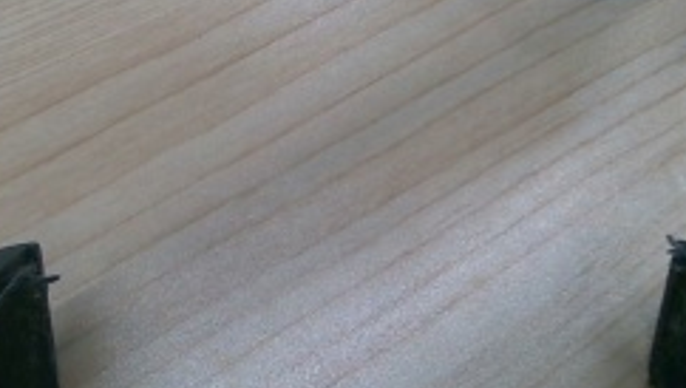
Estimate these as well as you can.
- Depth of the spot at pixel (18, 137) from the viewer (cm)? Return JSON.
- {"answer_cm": 11.2}
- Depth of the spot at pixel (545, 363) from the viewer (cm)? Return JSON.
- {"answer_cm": 9.8}
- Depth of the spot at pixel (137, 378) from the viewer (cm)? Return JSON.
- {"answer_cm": 9.2}
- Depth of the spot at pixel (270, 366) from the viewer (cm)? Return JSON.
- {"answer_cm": 9.4}
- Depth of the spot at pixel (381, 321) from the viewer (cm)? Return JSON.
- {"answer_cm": 9.9}
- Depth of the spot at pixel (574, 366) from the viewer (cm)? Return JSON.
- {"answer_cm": 9.8}
